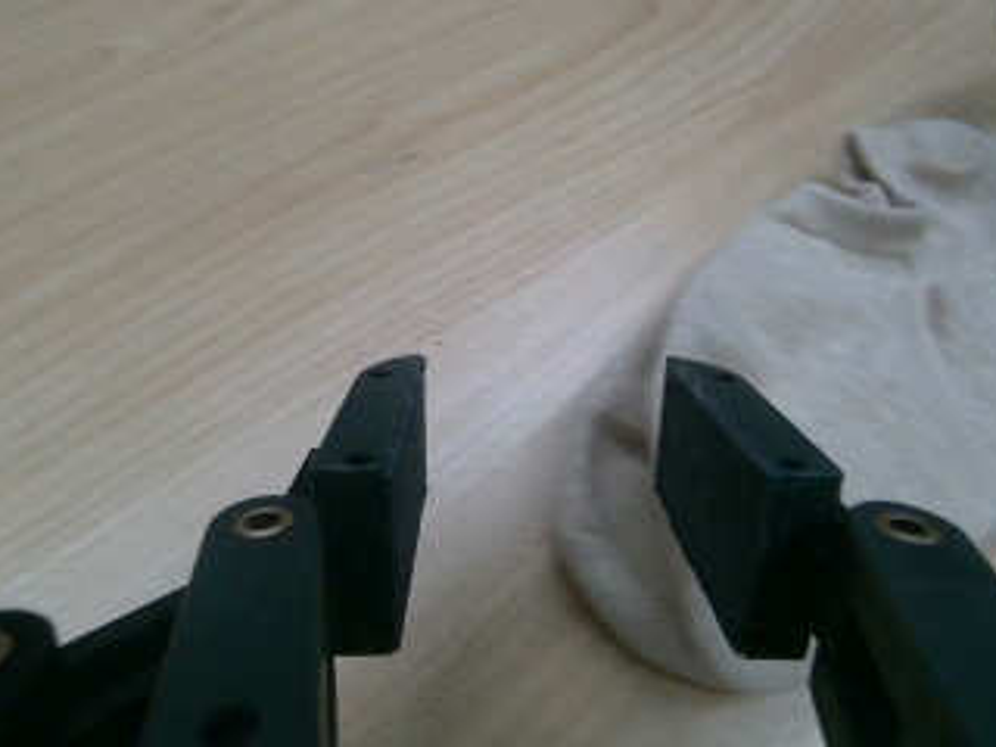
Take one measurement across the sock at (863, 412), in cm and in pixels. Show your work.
Physical size: about 9.0 cm
Edge pixels: (709, 258), (995, 544)
Size in the image = sqrt((995 - 709)^2 + (544 - 258)^2) = 404 px
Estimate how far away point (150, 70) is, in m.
0.233
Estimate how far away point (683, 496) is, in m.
0.096
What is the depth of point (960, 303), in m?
0.173
